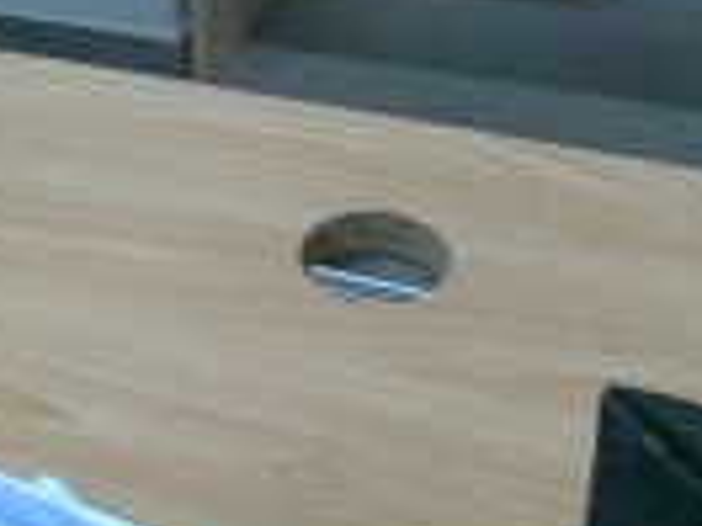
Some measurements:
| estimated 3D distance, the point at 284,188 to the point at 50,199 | 8.4 cm |
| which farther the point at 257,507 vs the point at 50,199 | The point at 50,199 |
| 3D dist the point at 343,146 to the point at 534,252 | 8.7 cm |
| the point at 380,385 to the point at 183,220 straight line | 10.3 cm |
